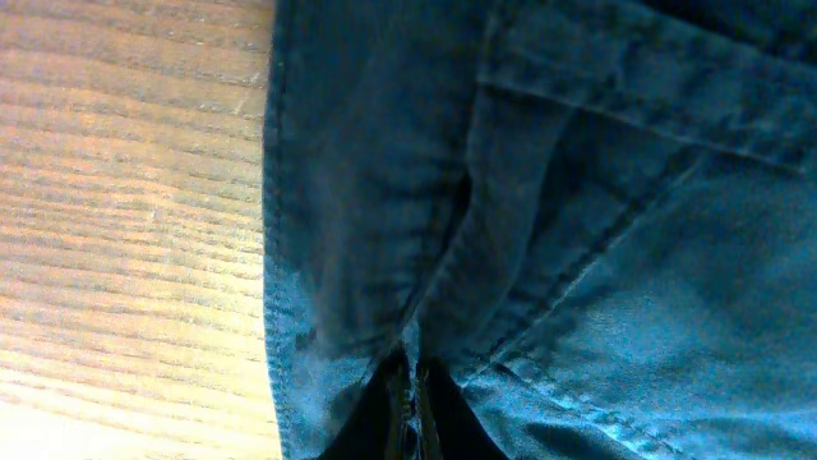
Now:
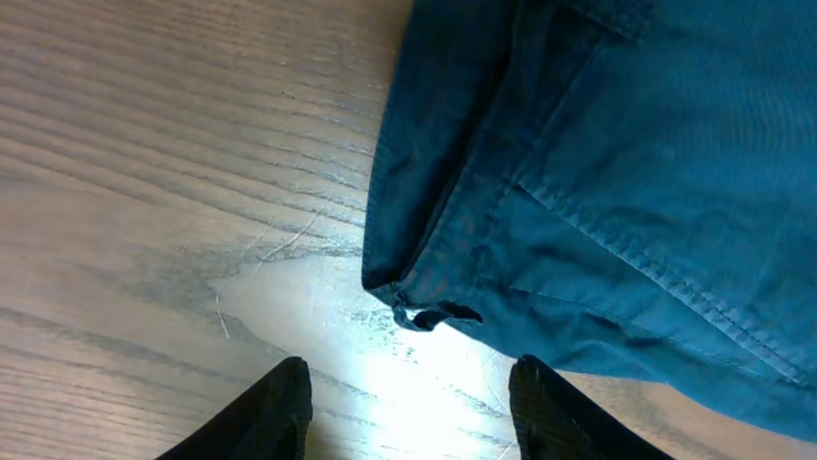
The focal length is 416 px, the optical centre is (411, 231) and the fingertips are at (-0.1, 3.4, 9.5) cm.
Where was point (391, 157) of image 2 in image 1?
[294, 324]
